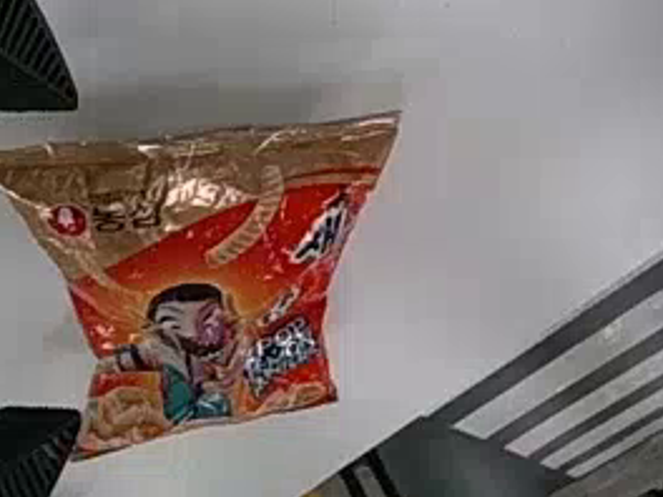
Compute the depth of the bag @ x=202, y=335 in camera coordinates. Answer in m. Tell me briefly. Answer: In this image, the depth of the bag @ x=202, y=335 is roughly 0.255 m.
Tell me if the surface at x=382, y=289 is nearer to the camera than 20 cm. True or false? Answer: false
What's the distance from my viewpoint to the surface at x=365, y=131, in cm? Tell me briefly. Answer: Seen from the camera, the surface at x=365, y=131 lies at a depth of 24.8 cm.
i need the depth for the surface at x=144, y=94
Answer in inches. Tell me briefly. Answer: The z-distance from the camera to the surface at x=144, y=94 is 9.2 in.
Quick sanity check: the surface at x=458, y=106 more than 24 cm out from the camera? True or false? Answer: true
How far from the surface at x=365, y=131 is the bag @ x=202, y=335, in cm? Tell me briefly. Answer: Measured in 3D, the distance from the bag @ x=202, y=335 to the surface at x=365, y=131 is 12.1 cm.
